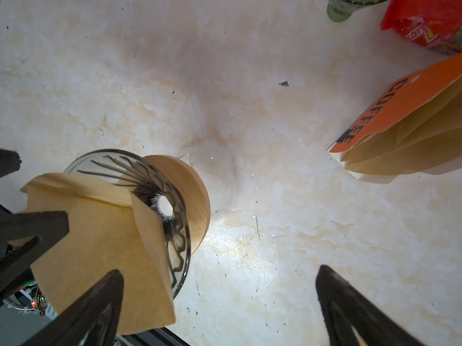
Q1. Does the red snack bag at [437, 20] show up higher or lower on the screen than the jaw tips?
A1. The red snack bag at [437, 20] is higher in the frame.

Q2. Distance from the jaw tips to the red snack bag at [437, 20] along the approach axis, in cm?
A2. Still 17.0 centimetres.

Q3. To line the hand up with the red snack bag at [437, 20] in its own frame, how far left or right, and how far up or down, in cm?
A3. Move the gripper 22.1 centimetres right and 12.0 centimetres up.

